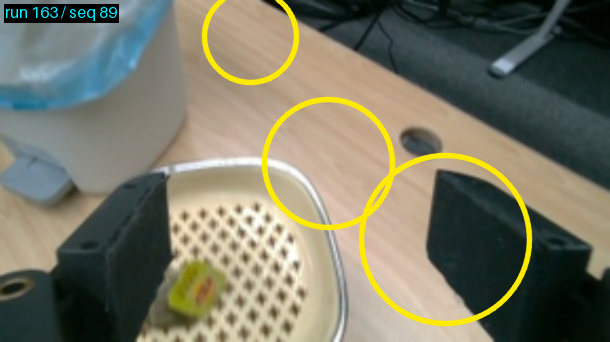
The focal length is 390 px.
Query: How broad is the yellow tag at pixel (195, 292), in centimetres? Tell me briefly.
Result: The yellow tag at pixel (195, 292): about 2.8 centimetres.
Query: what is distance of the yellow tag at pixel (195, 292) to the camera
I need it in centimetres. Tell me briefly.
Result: It's roughly 21.9 centimetres from the lens.
